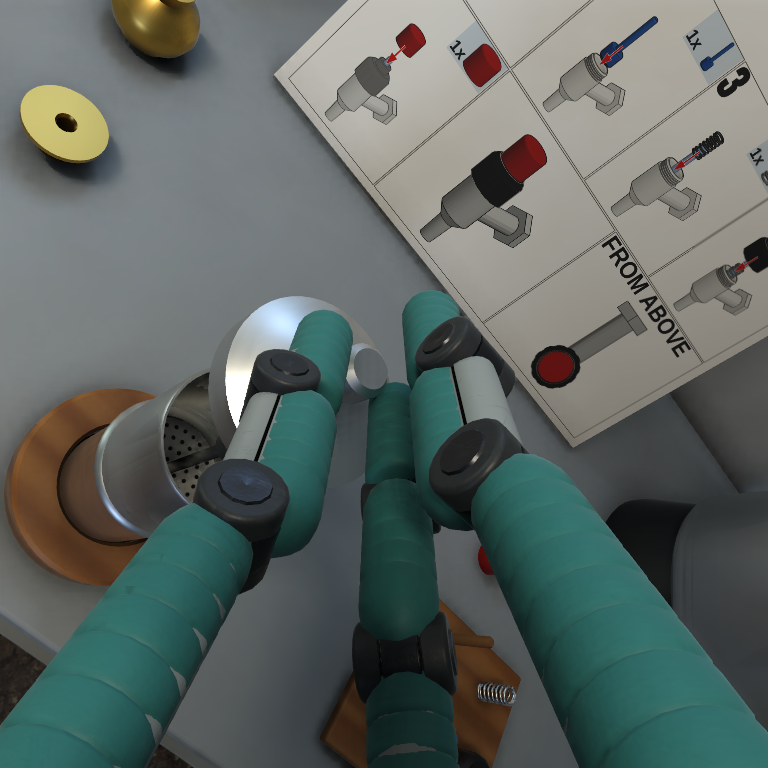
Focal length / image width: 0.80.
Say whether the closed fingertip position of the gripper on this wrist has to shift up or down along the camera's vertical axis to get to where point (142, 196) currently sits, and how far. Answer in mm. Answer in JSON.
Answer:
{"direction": "up", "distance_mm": 112}

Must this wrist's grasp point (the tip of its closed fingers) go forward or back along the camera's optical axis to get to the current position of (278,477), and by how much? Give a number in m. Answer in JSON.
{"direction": "back", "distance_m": 0.064}

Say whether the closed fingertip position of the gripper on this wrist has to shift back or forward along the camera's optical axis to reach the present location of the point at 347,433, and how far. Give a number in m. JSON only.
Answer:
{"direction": "forward", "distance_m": 0.022}

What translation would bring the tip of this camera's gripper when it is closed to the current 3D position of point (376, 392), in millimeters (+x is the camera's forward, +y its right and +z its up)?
(9, -2, -6)

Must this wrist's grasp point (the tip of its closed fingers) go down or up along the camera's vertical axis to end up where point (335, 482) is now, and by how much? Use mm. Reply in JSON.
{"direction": "down", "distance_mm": 34}

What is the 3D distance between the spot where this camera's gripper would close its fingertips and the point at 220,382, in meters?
0.048

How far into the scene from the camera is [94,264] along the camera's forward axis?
353 mm

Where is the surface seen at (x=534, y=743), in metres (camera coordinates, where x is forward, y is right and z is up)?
(0.484, 0.117, -0.280)

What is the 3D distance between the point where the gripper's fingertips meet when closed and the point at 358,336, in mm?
42

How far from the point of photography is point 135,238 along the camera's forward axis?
14.67 inches

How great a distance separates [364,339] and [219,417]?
5.6 cm

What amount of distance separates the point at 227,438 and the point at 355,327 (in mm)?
57

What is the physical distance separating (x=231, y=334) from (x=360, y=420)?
0.047m

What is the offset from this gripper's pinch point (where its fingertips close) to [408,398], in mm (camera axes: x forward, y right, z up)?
(8, 7, -7)

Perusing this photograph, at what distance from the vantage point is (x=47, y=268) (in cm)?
33.6

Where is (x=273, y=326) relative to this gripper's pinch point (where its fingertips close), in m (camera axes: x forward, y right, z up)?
(0.019, -0.033, 0.014)

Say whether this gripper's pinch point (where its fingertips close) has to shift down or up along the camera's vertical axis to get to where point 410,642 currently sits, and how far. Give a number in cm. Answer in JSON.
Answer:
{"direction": "down", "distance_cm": 5.0}

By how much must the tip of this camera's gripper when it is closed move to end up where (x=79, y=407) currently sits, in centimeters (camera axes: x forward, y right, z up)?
(14.4, -15.3, -1.5)

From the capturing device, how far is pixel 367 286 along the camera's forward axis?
48.6cm

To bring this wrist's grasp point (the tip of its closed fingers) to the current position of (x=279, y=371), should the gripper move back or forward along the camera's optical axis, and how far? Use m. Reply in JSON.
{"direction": "back", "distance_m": 0.035}
